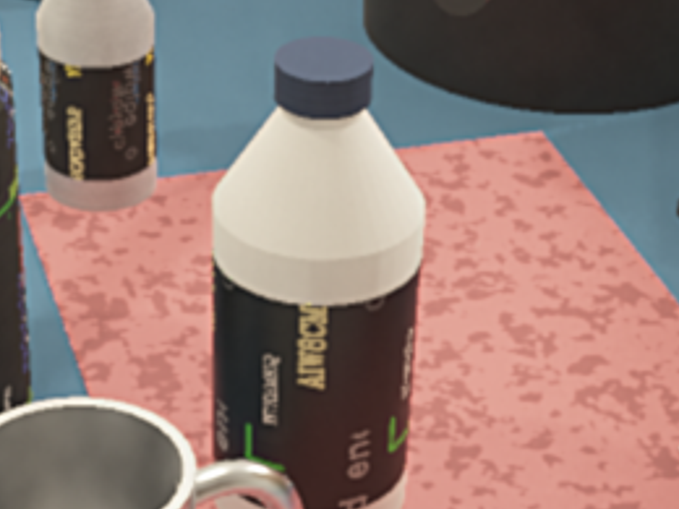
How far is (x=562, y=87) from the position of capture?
939mm

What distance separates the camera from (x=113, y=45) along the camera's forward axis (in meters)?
0.815

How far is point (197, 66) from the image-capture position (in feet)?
3.197

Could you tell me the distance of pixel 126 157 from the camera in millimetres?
845
